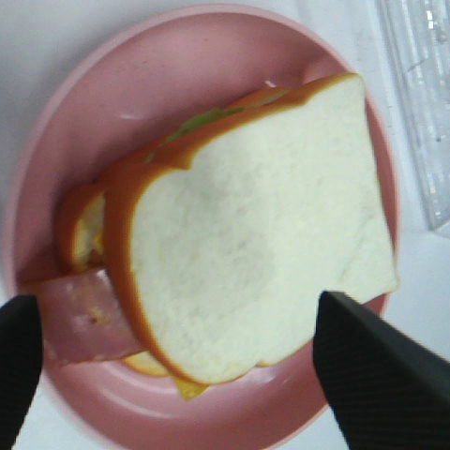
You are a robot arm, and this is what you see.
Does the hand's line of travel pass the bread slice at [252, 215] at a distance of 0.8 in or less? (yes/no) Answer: No.
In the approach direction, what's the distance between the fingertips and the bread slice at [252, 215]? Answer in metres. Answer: Around 0.064 m.
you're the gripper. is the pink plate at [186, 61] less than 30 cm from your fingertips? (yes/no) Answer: Yes.
